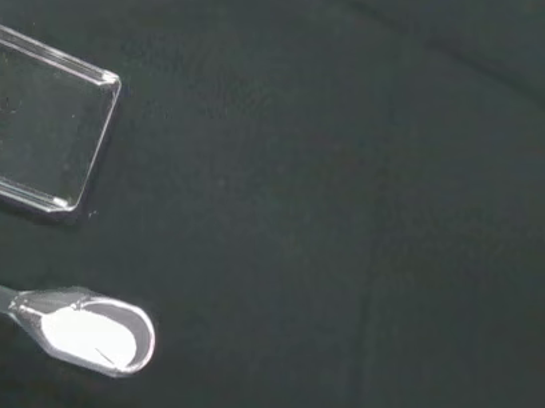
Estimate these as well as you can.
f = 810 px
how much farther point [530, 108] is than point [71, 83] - 18.2 centimeters
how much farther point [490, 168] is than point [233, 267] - 13.4 centimeters
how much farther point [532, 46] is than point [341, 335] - 20.8 centimeters
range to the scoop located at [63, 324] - 40.4 centimeters
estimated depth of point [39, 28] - 48.4 centimeters
